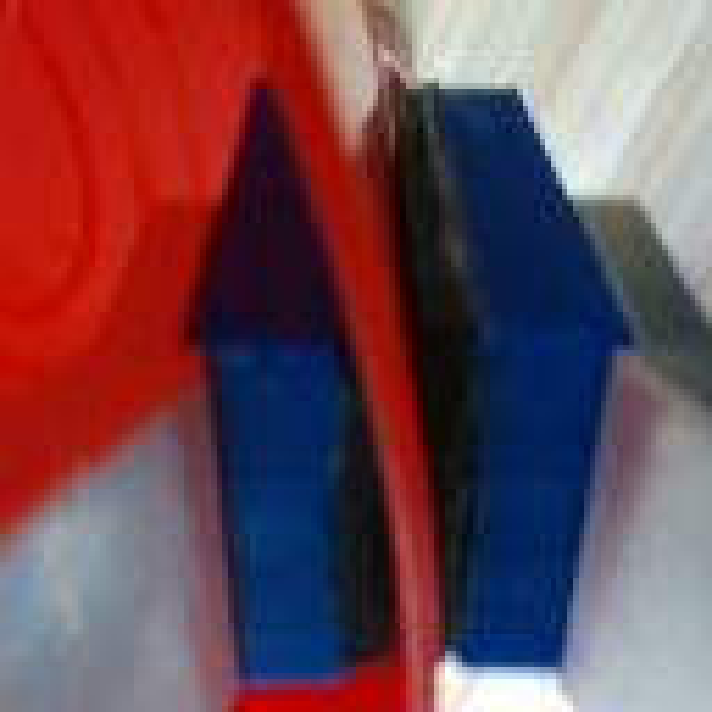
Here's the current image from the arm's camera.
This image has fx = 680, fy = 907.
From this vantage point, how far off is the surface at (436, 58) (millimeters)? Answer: 554 mm
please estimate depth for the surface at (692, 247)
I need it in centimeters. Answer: 58.9 cm
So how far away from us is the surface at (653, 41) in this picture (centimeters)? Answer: 53.7 cm
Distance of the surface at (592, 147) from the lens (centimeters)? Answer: 56.9 cm
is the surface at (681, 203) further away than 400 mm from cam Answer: yes
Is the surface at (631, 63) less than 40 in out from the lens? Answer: yes
